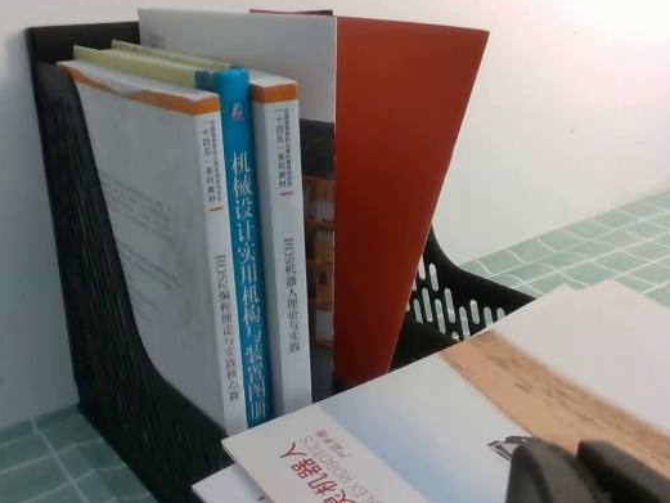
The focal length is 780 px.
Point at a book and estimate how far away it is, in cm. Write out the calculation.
Location: (163, 180)
Edges: (138, 77), (240, 429)
Size in pixels = √((240 − 138)² + (429 − 77)²) = 366 px
True size ≈ 18.5 cm
Depth = focal length × true size / size in pixels = 780 × 18.5 / 366 = 39.4 cm
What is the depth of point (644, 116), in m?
0.955
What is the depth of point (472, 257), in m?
0.856
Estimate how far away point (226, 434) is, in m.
0.404
